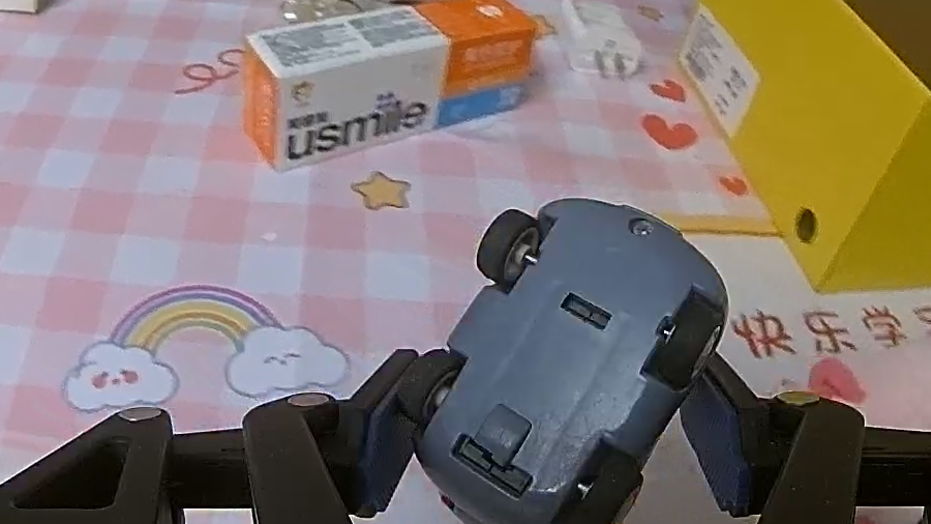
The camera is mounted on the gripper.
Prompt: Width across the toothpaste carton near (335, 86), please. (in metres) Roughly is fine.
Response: 0.06

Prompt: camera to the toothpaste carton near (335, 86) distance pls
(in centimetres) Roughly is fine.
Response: 34

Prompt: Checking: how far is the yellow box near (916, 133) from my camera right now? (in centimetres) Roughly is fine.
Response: 31

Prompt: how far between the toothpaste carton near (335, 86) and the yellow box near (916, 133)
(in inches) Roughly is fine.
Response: 10

